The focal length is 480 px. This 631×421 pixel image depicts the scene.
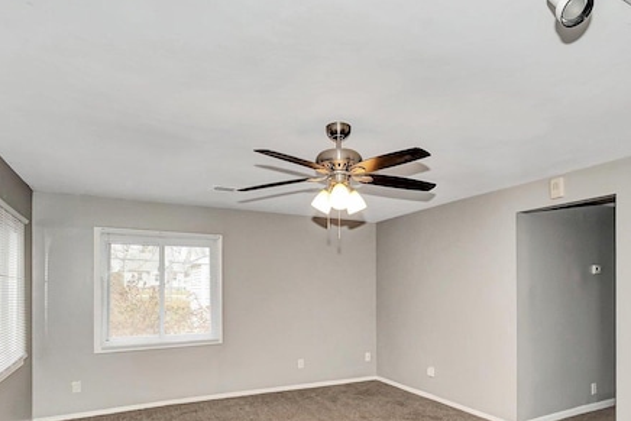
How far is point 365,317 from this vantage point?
6763mm

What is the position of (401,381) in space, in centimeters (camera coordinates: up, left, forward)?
(-228, -115, 613)

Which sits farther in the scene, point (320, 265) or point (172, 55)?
point (320, 265)

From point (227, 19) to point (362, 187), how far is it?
9.46 feet

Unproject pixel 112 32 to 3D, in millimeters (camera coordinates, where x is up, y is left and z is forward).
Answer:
(691, 790, 2023)

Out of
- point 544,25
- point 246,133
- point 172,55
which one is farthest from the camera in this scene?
point 246,133

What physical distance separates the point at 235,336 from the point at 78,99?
3880mm

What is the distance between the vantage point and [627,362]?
3.38m

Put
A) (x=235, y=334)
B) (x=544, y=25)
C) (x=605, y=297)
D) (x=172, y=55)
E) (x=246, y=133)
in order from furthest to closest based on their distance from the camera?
1. (x=235, y=334)
2. (x=605, y=297)
3. (x=246, y=133)
4. (x=172, y=55)
5. (x=544, y=25)

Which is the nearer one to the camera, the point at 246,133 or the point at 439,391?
the point at 246,133

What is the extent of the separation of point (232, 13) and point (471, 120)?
1630mm

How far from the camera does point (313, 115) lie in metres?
2.83

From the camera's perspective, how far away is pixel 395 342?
20.7ft

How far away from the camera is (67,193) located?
5382 mm

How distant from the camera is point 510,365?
4.46 meters

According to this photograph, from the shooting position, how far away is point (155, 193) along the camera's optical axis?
525 cm

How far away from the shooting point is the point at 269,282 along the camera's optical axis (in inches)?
246

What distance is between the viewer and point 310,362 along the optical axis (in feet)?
20.8

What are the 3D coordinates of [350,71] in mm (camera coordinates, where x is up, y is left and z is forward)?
(639, -171, 2272)

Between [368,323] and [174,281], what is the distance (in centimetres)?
273

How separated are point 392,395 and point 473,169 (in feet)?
10.3

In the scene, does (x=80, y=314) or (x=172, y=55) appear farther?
(x=80, y=314)

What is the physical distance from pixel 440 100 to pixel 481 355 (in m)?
3.28
